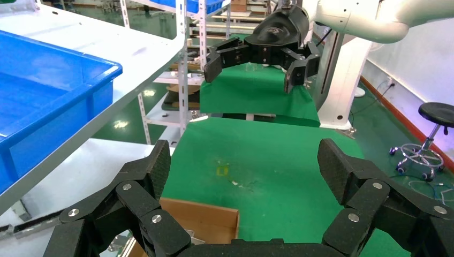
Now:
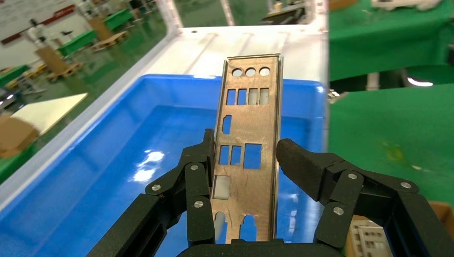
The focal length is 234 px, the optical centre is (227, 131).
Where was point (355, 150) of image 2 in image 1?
[192, 164]
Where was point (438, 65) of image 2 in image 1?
[292, 117]
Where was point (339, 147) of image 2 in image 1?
[180, 159]
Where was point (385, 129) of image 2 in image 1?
[224, 150]
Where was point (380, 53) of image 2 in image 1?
[254, 97]
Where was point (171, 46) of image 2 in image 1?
[15, 16]
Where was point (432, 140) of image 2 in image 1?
[254, 162]
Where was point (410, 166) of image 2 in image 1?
[230, 181]
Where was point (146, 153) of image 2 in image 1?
out of view
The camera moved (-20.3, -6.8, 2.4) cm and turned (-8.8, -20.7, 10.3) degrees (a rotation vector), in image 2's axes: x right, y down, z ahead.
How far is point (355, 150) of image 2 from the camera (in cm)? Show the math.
Same point in image 1: (192, 164)
Lens distortion: small
Without the rotation = (192, 164) rotated by (8.8, 20.7, -10.3) degrees = (280, 126)
Shift in x = 280 - 355 = -75 px
Pixels from centre = 280 - 227 = 53 px
Depth = (focal length × move right - pixels from centre × move ahead) / shift = (234 × (-20.3) - 53 × 2.4) / (-75) = (-4750.2 - 127.2) / (-75) = -4877.4 / (-75) = 65.0 cm
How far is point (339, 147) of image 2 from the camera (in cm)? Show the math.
Same point in image 1: (180, 159)
Lens distortion: small
Without the rotation = (180, 159) rotated by (8.8, 20.7, -10.3) degrees = (268, 123)
Shift in x = 268 - 339 = -71 px
Pixels from centre = 268 - 227 = 41 px
Depth = (focal length × move right - pixels from centre × move ahead) / shift = (234 × (-20.3) - 41 × 2.4) / (-71) = (-4750.2 - 98.4) / (-71) = -4848.6 / (-71) = 68.3 cm
